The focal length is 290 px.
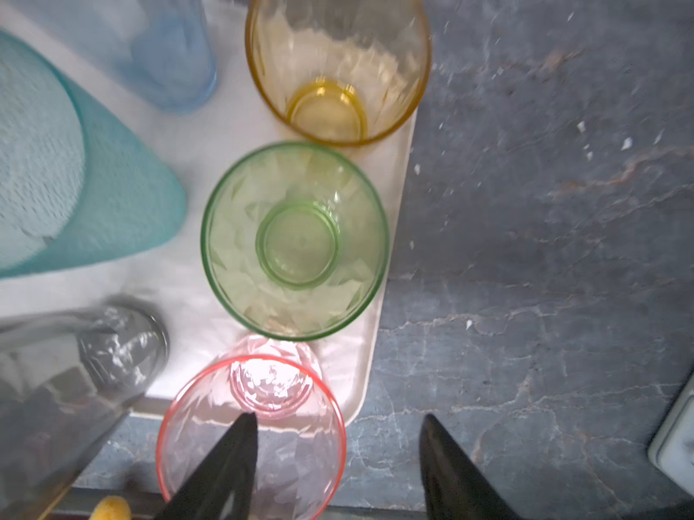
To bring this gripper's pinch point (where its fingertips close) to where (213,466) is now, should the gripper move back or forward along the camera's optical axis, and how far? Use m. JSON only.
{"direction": "back", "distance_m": 0.022}

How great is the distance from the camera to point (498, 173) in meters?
0.24

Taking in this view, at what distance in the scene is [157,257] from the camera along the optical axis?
0.20m

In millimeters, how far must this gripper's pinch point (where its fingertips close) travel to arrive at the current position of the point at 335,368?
134

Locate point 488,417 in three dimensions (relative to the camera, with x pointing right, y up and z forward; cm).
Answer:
(12.1, -12.6, 25.1)

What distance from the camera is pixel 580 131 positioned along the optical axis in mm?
253

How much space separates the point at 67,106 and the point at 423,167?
20.8 centimetres

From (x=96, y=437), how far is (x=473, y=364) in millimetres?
249

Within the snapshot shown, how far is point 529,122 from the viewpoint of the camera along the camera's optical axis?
0.805ft

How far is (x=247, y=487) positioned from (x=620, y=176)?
1.140 feet

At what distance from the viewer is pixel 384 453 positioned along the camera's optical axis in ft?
0.78

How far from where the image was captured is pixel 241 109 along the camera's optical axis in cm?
20.7

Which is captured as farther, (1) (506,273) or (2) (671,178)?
(2) (671,178)

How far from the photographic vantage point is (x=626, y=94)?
0.26 m

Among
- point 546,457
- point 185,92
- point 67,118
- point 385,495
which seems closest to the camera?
point 67,118

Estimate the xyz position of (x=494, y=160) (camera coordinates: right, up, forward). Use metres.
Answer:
(0.121, 0.076, 0.242)

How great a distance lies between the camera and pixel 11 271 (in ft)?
0.30

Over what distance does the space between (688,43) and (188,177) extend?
1.431 feet

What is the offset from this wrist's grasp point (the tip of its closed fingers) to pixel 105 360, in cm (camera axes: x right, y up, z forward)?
(-11.8, 0.4, 4.7)

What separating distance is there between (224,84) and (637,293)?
0.38 m

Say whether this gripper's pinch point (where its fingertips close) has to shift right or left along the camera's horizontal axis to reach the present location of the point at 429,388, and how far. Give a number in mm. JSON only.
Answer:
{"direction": "right", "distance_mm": 69}

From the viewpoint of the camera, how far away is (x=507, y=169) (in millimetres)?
244

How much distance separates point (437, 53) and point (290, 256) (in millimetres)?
188

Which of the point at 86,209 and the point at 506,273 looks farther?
the point at 506,273

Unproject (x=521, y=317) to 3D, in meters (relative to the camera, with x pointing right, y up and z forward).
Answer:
(0.149, -0.046, 0.252)

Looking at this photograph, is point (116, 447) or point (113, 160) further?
point (116, 447)

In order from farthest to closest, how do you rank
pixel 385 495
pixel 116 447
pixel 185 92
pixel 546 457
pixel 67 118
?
pixel 546 457 > pixel 385 495 > pixel 116 447 > pixel 185 92 > pixel 67 118
